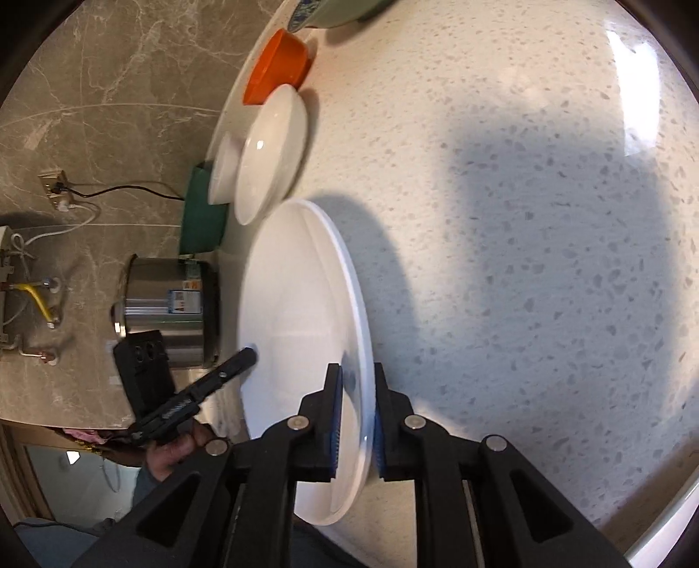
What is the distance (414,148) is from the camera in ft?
0.373

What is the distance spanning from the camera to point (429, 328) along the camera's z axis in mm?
108

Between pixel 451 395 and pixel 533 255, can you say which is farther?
pixel 451 395

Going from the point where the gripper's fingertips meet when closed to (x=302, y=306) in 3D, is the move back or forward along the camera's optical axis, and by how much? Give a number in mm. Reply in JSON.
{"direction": "forward", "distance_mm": 58}

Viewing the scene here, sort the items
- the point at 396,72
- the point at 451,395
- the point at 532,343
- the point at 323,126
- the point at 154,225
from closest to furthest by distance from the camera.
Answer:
the point at 532,343
the point at 451,395
the point at 396,72
the point at 323,126
the point at 154,225

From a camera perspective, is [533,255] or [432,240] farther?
[432,240]

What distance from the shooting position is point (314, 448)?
72mm

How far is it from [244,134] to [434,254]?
1.500 feet

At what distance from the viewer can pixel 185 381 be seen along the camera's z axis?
61.4 cm

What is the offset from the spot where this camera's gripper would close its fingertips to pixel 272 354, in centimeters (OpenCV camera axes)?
(-7.3, 1.2, 10.2)

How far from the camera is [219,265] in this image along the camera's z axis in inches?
19.65

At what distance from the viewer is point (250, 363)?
0.808 feet

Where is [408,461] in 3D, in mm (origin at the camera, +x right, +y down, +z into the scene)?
(17, 47, 67)

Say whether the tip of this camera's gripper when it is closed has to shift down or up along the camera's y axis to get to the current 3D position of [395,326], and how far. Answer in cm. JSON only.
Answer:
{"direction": "up", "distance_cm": 2.5}

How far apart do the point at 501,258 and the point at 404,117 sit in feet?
0.308

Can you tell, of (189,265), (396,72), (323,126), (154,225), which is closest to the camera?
(396,72)

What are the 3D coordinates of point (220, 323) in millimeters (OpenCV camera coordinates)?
(-254, 44, 472)

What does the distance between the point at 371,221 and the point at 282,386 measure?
0.507 ft

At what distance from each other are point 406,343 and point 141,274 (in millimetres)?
502

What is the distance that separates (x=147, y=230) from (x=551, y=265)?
87.5 centimetres

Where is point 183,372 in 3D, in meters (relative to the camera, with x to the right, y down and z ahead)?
(-0.464, 0.197, 0.613)

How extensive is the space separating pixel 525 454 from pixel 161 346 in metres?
0.316

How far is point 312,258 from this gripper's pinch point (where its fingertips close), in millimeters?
79

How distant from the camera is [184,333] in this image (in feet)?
1.369

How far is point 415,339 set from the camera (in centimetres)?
11.3

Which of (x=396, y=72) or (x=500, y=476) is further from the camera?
(x=396, y=72)

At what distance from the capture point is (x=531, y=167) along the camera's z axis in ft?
0.232
